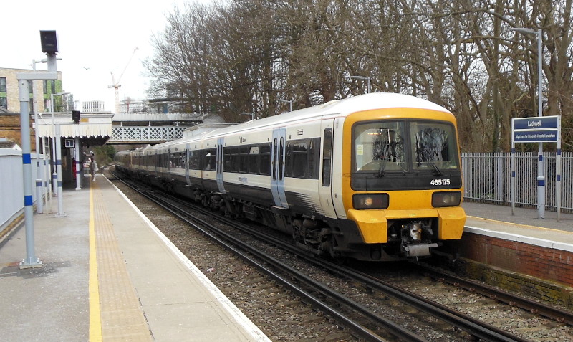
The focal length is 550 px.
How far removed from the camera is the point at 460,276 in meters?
9.40

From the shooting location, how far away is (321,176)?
9.27 m

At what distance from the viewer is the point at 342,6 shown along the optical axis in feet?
73.3

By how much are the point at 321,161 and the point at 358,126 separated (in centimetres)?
101

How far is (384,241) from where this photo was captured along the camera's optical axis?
8273 millimetres

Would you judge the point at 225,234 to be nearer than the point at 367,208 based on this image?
No

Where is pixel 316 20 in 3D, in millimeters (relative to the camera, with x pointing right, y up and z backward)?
(1241, 6279, -22984)

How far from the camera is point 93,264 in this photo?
30.2 ft

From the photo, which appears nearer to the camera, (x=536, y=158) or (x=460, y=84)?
(x=536, y=158)

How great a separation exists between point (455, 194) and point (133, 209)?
12.7 m

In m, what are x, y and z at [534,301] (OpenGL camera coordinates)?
(3.30, -1.74, -7.33)

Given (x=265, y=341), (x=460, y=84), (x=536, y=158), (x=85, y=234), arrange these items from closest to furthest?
(x=265, y=341), (x=85, y=234), (x=536, y=158), (x=460, y=84)

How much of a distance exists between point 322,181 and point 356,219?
3.84 feet

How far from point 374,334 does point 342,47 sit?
54.3 ft

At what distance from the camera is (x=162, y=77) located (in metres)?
45.8

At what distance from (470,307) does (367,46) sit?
15.6m

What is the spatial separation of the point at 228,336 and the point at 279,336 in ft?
3.81

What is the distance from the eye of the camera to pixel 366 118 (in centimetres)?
866

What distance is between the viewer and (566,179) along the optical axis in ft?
48.5

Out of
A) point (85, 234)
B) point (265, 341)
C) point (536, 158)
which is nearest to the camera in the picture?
point (265, 341)

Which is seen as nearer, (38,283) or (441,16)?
(38,283)

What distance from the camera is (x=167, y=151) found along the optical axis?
86.8 feet

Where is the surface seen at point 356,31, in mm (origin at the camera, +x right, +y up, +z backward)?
(2559, 5117, -20172)
